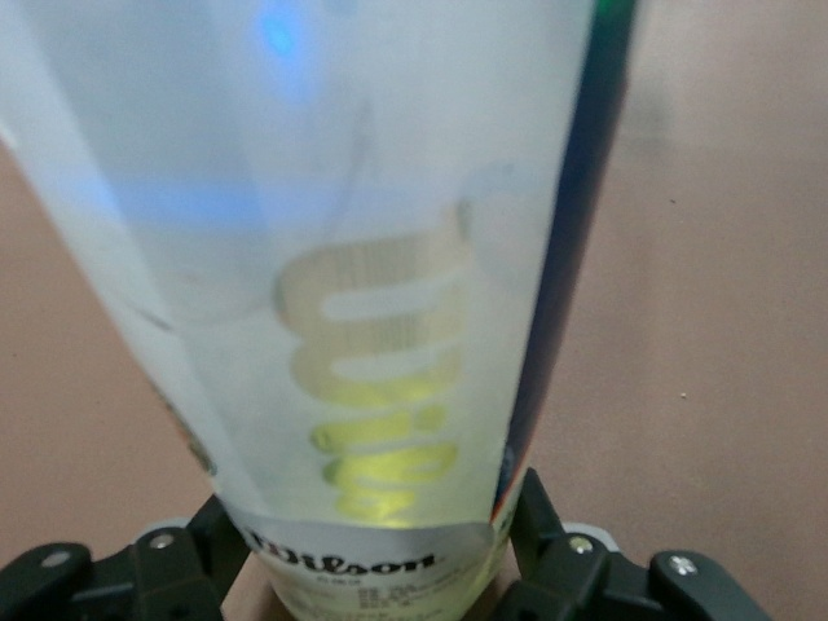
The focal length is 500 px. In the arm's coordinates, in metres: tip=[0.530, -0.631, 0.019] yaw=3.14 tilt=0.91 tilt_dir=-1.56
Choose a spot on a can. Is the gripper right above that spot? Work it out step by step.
Can: pixel (362, 298)
Spot straight below the gripper: (390, 530)
Offset right in the picture ≈ 0.006 m, after correcting for the viewing angle (in raw pixels, the point is left of the landing spot)
Offset up in the picture ≈ -0.027 m, after correcting for the viewing angle (in raw pixels, the point is above the landing spot)
Picture right, in the arm's axes = (cos(yaw), sin(yaw)) = (cos(3.14), sin(3.14)) = (-1.000, 0.002)
Picture up, in the arm's axes = (-sin(yaw), cos(yaw)) = (-0.002, -1.000)
Move = offset right × picture right + offset up × picture up = 0.006 × (-1.000, 0.002) + (-0.027) × (-0.002, -1.000) = (-0.006, 0.027) m
Goal = tip + move = (0.530, -0.631) + (-0.006, 0.027) = (0.524, -0.604) m
Distance to move = √((-0.006)² + 0.027²) = 0.028 m
Lined up (within 0.02 m)? 0.028 ≥ 0.02, so no
